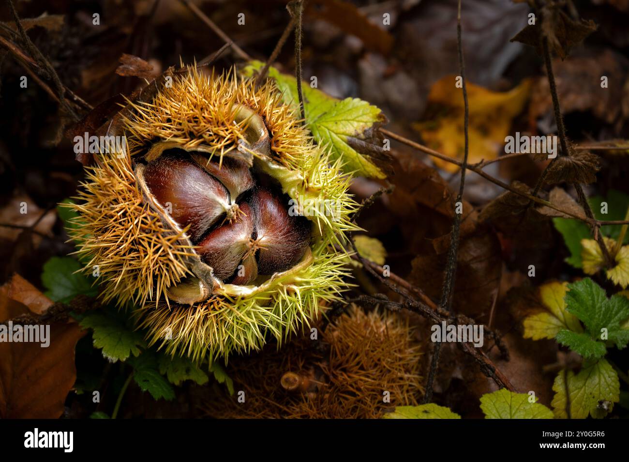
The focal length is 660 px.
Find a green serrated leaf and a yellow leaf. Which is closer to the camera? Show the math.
Green serrated leaf: pixel (333, 121), depth ≈ 20.3 cm
Yellow leaf: pixel (480, 119), depth ≈ 27.0 cm
Comparison: 20.3 < 27.0
Closer: green serrated leaf
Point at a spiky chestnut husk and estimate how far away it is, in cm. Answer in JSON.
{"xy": [178, 243], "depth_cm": 16.7}
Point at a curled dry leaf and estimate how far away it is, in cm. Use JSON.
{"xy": [555, 31], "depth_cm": 17.2}
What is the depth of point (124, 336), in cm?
18.9
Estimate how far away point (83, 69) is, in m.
0.239
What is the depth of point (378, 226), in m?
0.245
